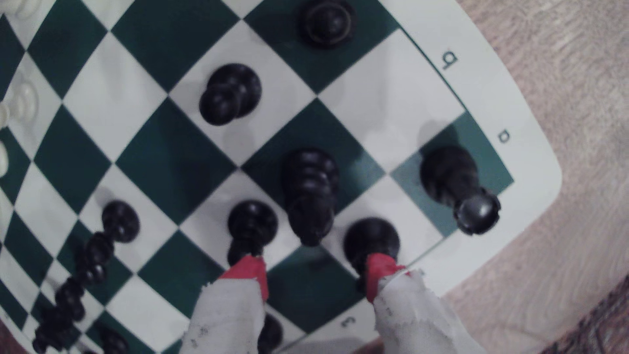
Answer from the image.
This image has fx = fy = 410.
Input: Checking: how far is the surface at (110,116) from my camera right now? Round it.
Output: Seen from the camera, the surface at (110,116) lies at a depth of 13 centimeters.
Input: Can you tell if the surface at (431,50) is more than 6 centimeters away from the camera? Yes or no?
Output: yes
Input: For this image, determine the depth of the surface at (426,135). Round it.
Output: The camera depth at the surface at (426,135) is 14 centimeters.
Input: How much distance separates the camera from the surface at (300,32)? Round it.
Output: Relative to the camera, the surface at (300,32) sits at a depth of 12 centimeters.
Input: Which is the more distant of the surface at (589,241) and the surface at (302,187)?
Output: Between the surface at (589,241) and the surface at (302,187), the one lying at greater depth is the surface at (589,241).
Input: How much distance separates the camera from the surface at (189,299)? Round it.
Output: The distance between the lens and the surface at (189,299) is 16 centimeters.
